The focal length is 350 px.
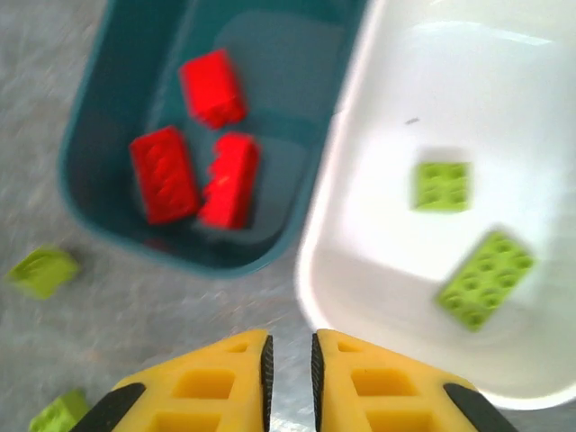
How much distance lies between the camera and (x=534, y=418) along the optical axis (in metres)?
0.232

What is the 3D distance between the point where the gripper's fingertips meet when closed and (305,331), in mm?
173

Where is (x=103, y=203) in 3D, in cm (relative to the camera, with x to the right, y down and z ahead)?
(-13.3, -0.7, 24.7)

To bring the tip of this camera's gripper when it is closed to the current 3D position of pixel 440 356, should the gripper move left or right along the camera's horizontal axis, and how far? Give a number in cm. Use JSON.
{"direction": "right", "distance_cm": 9.3}

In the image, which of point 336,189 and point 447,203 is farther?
point 336,189

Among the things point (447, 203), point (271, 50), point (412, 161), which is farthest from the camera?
point (271, 50)

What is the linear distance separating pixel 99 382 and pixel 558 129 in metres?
0.391

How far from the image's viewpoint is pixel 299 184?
260 mm

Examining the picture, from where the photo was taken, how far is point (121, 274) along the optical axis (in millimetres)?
283

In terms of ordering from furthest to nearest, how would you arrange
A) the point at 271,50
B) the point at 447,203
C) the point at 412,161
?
1. the point at 271,50
2. the point at 412,161
3. the point at 447,203

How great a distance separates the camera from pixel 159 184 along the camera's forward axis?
25.8cm

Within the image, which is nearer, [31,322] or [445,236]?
[445,236]

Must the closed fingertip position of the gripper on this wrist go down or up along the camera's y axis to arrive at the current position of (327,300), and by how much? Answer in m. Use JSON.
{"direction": "down", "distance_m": 0.020}

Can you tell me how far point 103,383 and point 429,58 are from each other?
355 millimetres

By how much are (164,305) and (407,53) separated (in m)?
0.265

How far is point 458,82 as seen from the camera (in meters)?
0.250

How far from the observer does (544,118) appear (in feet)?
0.789

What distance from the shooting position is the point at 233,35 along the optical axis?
28.1cm

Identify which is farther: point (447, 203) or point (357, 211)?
point (357, 211)

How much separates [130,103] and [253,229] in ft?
0.442

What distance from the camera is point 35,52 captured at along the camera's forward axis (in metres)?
0.311

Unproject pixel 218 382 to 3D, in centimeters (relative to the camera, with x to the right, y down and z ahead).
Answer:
(-1.5, 3.4, 7.0)

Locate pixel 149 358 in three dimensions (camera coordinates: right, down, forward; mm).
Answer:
(-112, 115, 275)

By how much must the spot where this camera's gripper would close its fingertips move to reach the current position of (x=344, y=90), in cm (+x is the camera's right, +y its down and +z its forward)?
(2.9, -10.5, 10.6)

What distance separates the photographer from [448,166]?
229 millimetres

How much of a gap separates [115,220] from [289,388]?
173 mm

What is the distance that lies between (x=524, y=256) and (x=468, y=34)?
0.159 metres
